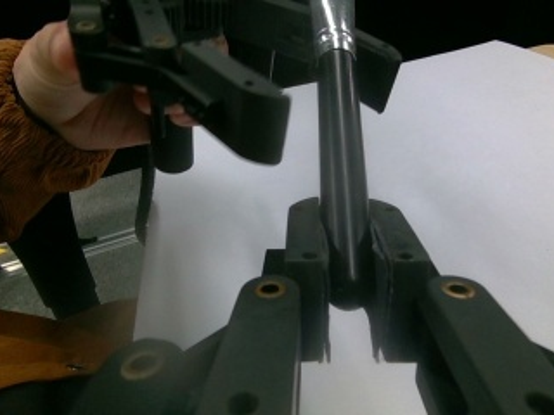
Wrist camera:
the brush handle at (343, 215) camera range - 3.6 inches
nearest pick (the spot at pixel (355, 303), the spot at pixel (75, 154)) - The spot at pixel (355, 303)
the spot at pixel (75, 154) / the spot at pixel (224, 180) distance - 5.3 inches
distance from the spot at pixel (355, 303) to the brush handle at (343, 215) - 0.8 inches
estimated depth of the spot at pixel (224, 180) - 14.4 inches
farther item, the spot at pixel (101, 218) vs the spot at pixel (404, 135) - The spot at pixel (101, 218)
